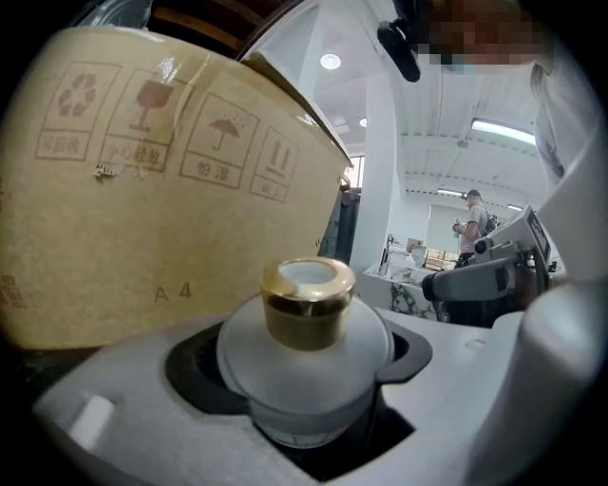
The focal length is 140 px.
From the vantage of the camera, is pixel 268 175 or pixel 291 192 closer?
pixel 268 175

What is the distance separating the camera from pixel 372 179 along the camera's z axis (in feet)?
3.413

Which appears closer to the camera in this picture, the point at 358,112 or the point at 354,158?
the point at 358,112

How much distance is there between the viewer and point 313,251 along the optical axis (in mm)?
269

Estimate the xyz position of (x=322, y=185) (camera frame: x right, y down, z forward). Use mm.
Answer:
(30, -89, 217)

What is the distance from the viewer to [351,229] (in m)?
1.399

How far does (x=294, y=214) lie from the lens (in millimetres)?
190

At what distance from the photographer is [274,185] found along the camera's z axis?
0.148 m

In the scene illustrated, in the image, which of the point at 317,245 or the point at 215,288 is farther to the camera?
the point at 317,245

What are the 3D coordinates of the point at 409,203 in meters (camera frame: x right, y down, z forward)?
(4.368, -1.586, 5.020)

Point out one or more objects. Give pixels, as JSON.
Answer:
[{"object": "cardboard box", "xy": [143, 190]}, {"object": "gold cap", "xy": [307, 301]}]

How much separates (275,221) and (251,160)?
73 mm

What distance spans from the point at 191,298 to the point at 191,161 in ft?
0.403

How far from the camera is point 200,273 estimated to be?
11.7 cm

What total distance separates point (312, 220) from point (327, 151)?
11.1 cm

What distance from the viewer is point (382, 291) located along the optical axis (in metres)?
0.548

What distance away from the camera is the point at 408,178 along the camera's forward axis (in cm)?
389.9

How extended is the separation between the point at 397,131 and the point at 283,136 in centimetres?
320.3
